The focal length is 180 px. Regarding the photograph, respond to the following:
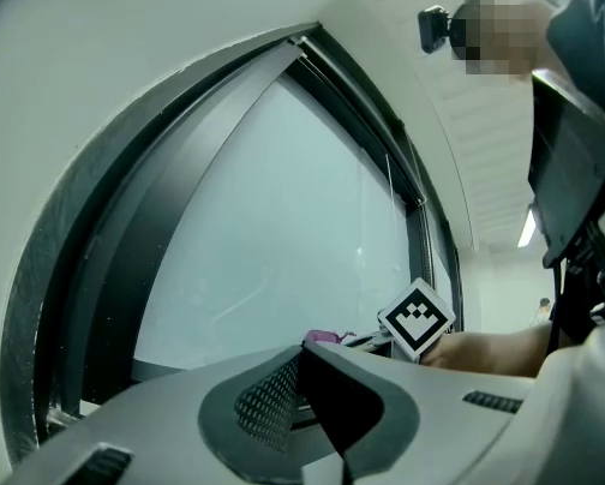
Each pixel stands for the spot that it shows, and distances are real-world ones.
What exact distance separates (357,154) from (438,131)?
130.7 cm

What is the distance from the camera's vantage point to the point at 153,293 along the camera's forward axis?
0.516 feet

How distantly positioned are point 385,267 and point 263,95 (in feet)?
1.87

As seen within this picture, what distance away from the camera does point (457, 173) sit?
4.776 ft

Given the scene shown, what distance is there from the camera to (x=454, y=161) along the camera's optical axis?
1374 mm

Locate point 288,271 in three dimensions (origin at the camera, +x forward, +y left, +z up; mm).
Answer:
(288, 22, -47)

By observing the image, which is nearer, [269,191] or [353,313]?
[269,191]

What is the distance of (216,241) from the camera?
0.729 feet

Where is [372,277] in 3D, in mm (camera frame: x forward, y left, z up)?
(466, -191, -94)

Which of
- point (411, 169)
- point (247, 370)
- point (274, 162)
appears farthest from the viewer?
point (411, 169)

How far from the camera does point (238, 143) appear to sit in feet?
0.91

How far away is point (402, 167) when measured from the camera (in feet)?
2.16

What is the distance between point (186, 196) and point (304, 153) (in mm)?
315

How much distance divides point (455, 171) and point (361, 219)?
1.78 meters

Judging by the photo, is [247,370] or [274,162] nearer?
[247,370]

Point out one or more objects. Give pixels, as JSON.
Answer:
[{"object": "cloth", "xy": [321, 339]}]

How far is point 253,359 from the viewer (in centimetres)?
8.0

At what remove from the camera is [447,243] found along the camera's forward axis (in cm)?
188.7
